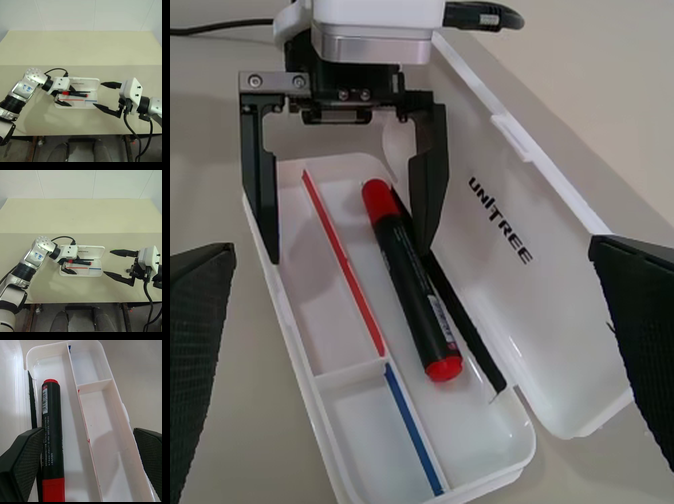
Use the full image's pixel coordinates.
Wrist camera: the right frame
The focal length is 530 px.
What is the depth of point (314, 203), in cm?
31.1
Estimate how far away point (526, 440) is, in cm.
22.8
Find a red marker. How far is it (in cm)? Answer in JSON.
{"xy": [409, 279], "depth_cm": 26.8}
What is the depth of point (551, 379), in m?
0.22
